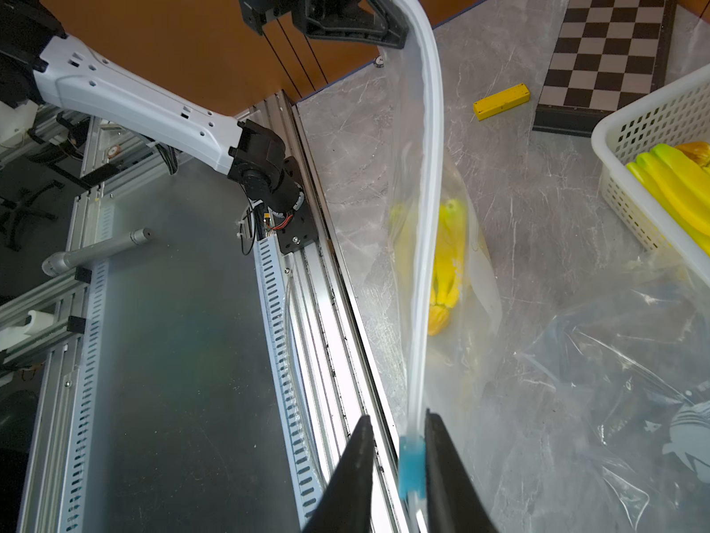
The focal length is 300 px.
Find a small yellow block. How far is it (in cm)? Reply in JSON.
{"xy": [513, 97], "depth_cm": 51.9}
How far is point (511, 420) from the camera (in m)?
0.356
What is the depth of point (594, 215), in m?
0.425
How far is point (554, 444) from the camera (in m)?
0.338
